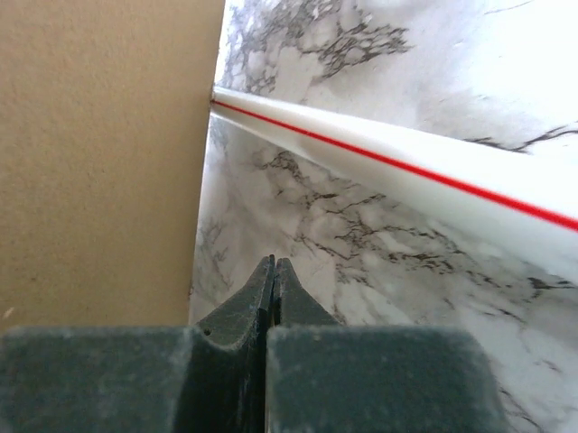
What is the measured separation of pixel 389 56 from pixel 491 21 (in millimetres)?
47

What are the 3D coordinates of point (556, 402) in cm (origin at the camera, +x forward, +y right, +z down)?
(9.3, 7.0, 4.9)

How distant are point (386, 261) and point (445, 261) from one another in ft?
0.093

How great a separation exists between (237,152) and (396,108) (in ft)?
0.569

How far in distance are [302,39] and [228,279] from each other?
18.8 cm

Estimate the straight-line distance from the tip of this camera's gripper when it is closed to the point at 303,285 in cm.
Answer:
5.4

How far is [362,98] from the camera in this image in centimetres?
17.1

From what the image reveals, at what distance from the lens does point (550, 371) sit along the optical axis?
9.5cm

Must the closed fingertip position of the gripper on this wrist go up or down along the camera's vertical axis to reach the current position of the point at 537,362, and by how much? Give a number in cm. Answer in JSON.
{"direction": "down", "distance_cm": 2.0}

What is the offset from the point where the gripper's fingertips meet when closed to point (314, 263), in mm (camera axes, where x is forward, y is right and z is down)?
(43, 18, 5)

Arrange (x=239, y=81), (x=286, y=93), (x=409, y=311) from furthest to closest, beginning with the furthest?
(x=239, y=81) > (x=286, y=93) > (x=409, y=311)

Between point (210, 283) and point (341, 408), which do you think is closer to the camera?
point (341, 408)

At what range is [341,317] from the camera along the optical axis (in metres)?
0.169

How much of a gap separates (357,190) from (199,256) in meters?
0.237

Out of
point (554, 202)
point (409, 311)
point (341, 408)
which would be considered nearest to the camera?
point (341, 408)

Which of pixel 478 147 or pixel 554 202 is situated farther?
pixel 478 147

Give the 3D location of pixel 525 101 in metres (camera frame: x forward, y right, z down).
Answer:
(0.107, 0.072, -0.036)

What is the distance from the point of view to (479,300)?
0.113 metres

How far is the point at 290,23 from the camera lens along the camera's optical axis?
24.3 cm

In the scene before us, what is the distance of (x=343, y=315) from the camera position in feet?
0.550

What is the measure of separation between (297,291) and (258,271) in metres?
0.025

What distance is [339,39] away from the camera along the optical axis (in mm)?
192

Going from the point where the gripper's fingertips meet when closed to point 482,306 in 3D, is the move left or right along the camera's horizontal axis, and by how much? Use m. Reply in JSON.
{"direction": "right", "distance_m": 0.067}

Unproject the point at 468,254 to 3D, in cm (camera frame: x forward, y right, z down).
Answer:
(11.8, 5.9, 1.2)

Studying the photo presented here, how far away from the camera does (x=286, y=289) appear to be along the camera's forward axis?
0.344 ft

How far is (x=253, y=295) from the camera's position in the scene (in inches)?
3.95

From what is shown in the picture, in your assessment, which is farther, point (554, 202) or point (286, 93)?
point (286, 93)
